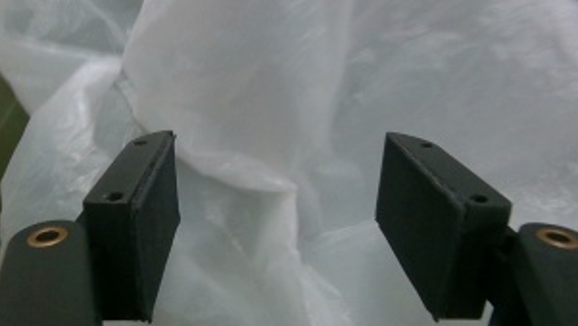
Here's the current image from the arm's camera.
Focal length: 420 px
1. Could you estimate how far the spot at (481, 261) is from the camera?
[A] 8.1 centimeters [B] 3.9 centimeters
A
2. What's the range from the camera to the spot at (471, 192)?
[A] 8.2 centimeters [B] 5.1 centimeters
A
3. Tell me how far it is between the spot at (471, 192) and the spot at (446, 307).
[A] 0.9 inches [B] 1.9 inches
A
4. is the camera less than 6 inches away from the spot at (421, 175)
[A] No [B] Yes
B
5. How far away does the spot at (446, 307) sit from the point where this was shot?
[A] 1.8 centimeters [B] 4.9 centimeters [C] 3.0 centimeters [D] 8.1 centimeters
D
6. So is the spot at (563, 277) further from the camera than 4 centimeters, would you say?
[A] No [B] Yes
B
